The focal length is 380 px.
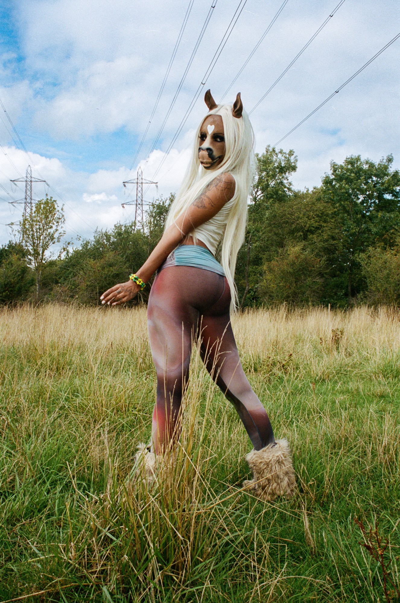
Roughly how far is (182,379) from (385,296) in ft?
43.7

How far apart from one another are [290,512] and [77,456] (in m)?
1.19

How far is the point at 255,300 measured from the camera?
24.8m

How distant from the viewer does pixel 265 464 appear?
1855 millimetres

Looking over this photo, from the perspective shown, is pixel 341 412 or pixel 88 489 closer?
pixel 88 489

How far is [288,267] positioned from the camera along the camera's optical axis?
17.0 m

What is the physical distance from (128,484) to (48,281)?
20.2 meters

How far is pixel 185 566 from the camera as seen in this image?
1.29m

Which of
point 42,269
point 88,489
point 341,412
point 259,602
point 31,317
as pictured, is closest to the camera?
point 259,602

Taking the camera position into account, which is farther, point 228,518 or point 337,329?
point 337,329

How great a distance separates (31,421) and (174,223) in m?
1.70

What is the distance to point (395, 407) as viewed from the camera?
3.52m

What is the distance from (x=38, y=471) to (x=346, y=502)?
1.64m

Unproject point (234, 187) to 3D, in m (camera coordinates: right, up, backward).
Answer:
(0.17, 0.57, -1.92)

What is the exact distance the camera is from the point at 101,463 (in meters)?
2.19

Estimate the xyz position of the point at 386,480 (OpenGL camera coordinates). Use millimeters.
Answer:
(1022, -977, -2094)

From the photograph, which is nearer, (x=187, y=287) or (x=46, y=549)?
(x=46, y=549)

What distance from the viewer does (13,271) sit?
15039mm

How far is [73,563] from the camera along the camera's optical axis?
126 cm

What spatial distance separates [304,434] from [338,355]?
126 inches

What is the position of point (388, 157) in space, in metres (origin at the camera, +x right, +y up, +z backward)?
(13.42, 10.22, -27.19)

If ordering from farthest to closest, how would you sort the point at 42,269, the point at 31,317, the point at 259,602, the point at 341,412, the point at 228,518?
1. the point at 42,269
2. the point at 31,317
3. the point at 341,412
4. the point at 228,518
5. the point at 259,602

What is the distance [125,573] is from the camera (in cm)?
127
